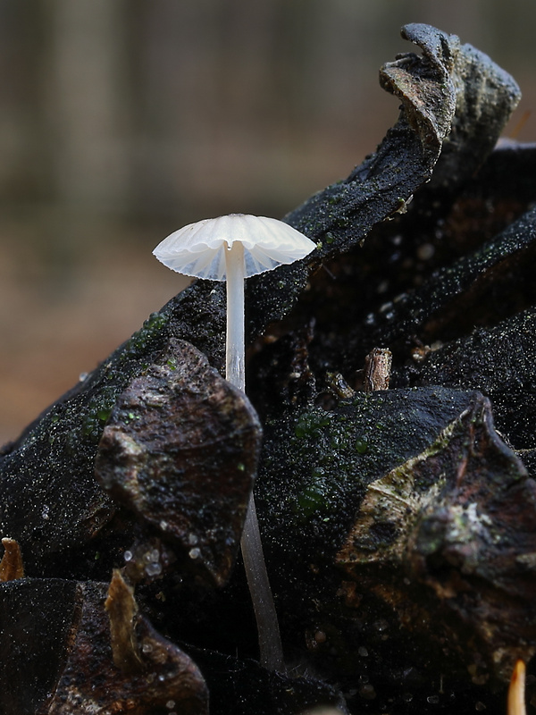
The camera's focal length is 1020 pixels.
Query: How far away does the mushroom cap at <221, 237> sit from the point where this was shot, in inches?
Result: About 1.7 in.
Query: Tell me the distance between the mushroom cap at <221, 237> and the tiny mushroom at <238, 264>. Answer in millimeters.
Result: The distance is about 3 mm.
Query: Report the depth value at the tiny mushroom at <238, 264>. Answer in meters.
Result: That's 0.046 m.
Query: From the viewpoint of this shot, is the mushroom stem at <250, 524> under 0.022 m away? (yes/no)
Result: No
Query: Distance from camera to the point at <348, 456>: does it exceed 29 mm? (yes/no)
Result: Yes
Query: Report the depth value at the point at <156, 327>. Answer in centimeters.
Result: About 4.9 cm from the camera.
